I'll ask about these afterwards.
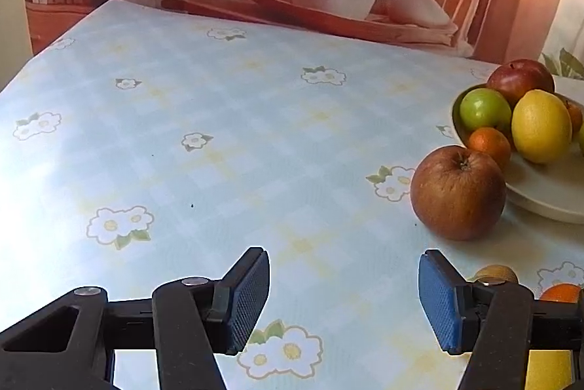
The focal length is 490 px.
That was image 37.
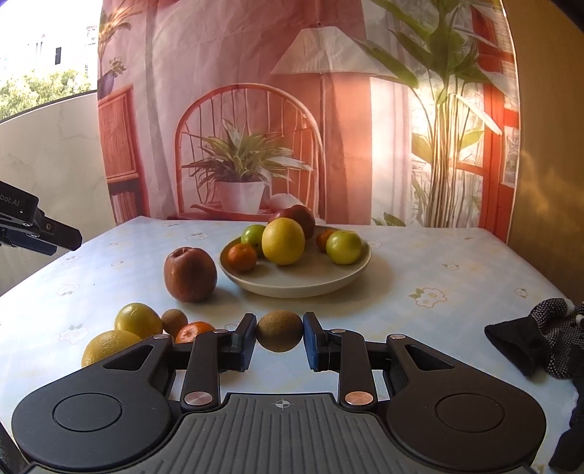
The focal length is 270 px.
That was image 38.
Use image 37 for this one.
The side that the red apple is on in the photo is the right.
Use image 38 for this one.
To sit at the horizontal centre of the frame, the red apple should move right.
